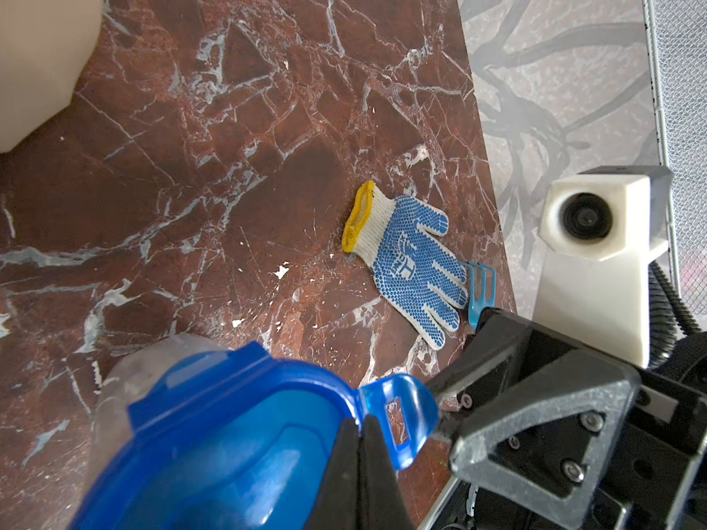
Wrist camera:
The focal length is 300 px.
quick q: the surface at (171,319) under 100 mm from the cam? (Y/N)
N
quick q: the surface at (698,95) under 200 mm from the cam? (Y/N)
N
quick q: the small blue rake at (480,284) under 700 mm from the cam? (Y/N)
Y
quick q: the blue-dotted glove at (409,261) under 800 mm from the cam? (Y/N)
Y
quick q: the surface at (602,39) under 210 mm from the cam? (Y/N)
N
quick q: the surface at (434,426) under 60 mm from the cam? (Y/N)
N
